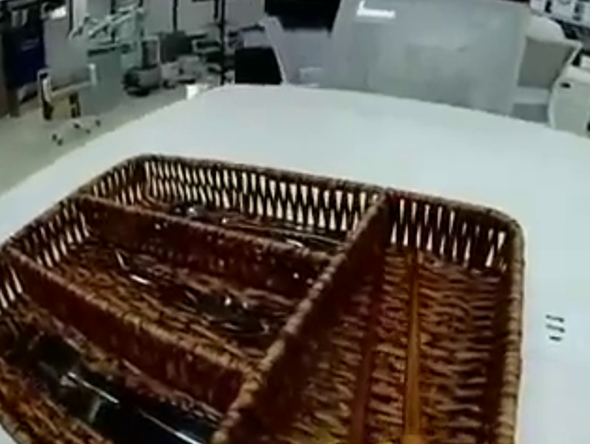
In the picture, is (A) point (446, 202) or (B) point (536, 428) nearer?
(B) point (536, 428)

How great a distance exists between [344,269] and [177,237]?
12.7cm

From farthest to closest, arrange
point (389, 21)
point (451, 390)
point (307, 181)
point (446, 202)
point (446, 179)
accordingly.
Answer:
point (389, 21)
point (446, 179)
point (307, 181)
point (446, 202)
point (451, 390)

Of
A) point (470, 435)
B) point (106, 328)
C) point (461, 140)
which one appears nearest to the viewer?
point (470, 435)

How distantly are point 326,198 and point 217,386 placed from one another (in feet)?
0.553

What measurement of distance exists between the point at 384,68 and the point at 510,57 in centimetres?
28.9

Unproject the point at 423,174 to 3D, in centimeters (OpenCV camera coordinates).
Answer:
(14.6, -5.7, 43.8)

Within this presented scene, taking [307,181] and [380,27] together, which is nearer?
[307,181]

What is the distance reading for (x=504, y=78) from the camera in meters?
0.717

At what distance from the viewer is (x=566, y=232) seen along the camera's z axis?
12.56 inches

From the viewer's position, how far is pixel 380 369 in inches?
7.64

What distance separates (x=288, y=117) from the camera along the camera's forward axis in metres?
0.650

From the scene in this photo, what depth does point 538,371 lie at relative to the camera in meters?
0.187

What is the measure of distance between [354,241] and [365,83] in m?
0.769

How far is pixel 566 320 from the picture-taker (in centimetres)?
21.8

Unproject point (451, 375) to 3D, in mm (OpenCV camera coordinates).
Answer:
(79, 80, 184)

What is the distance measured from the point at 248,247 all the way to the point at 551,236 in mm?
273

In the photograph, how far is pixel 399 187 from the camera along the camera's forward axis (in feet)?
1.337

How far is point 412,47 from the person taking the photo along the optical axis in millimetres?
819

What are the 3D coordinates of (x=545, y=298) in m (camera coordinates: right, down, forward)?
(0.179, 0.053, 0.241)

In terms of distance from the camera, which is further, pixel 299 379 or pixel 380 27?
pixel 380 27

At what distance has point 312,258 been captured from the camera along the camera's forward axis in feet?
0.726

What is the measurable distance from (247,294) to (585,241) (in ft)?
1.015
